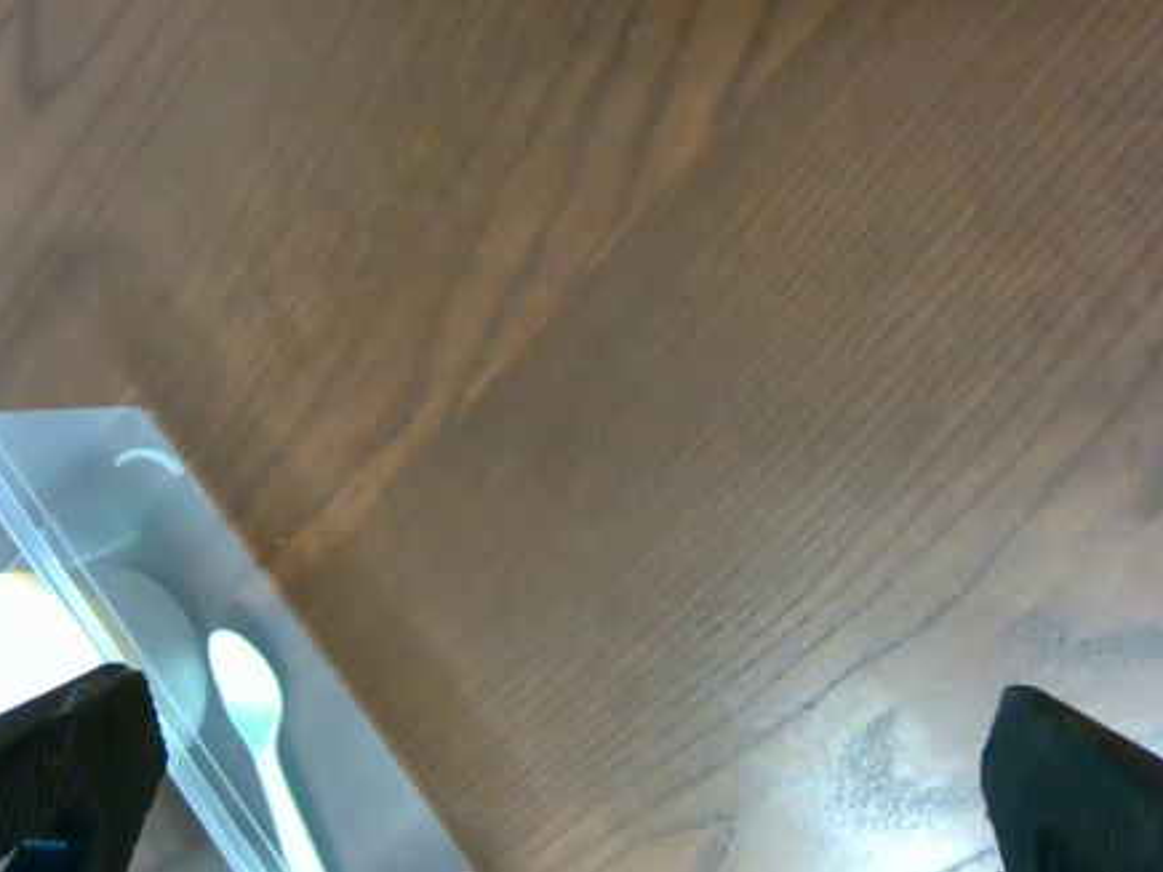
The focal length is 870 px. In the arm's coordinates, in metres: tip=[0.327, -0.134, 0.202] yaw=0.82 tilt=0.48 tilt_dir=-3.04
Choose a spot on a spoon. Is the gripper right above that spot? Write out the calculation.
Spoon: pixel (244, 676)
Going straight down, the gripper lands at: (792, 464)
Error right in the picture ≈ -0.235 m
Error up in the picture ≈ -0.113 m
Picture right, in the arm's axes = (cos(yaw), sin(yaw)) = (cos(0.82), sin(0.82)) = (0.682, 0.731)
Picture up, in the arm's axes = (-sin(yaw), cos(yaw)) = (-0.731, 0.682)
Move = error right · picture right + error up · picture up = -0.235 · (0.682, 0.731) + (-0.113) · (-0.731, 0.682) = (-0.078, -0.249) m
Goal = tip + move = (0.327, -0.134) + (-0.078, -0.249) = (0.249, -0.383) m
Distance to move = √((-0.078)² + (-0.249)²) = 0.261 m
Lined up (within 0.02 m)? 0.261 ≥ 0.02, so no
